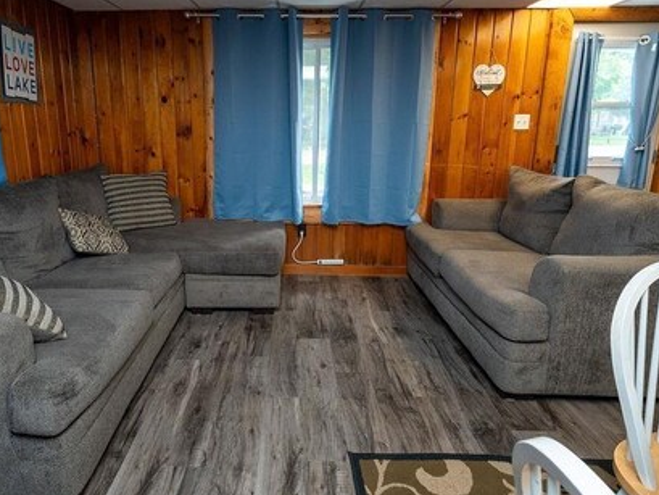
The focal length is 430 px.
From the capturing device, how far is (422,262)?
3340 mm

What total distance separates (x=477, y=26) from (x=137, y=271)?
3.03 meters

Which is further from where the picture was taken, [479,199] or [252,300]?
[479,199]

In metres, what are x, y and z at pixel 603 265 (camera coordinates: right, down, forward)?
(1.22, 0.07, 2.15)

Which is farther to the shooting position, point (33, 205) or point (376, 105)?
point (376, 105)

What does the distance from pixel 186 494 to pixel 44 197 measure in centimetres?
177

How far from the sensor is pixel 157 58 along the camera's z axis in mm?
3184

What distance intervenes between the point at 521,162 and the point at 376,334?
1.94m

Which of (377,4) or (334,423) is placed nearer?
(334,423)

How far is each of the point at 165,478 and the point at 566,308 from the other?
186 cm

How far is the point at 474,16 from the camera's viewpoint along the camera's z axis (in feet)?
10.9

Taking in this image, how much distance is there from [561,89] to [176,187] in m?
3.17

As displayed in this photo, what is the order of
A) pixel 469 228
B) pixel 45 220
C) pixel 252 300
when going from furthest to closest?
pixel 469 228
pixel 252 300
pixel 45 220

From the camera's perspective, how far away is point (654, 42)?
3.43m

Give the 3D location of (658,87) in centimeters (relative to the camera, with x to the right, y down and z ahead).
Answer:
(245, -122, 350)

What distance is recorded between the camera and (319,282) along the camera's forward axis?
3.62 meters

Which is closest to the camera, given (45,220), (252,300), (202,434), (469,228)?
(202,434)

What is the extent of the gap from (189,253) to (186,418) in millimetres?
1129

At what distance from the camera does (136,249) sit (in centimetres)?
280

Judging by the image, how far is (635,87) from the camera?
140 inches

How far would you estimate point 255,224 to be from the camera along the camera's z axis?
131 inches

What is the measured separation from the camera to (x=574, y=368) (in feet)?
7.40

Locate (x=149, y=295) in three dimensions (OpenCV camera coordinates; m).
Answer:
(-0.91, 0.24, 2.10)
